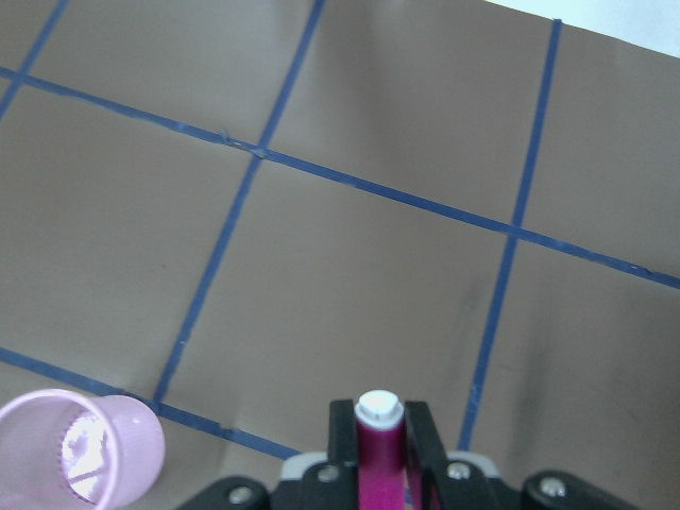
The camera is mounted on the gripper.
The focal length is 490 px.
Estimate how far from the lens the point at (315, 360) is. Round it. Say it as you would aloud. forty-one centimetres
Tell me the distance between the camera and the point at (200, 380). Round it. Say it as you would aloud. forty centimetres
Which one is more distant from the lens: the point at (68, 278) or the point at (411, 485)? the point at (68, 278)
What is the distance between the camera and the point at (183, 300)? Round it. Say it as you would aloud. forty-two centimetres
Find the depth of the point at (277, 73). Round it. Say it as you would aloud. forty-eight centimetres
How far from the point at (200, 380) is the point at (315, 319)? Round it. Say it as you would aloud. eleven centimetres
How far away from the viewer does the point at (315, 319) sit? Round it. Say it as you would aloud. forty-two centimetres
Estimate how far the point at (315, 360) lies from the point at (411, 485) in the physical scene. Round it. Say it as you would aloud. twenty-eight centimetres
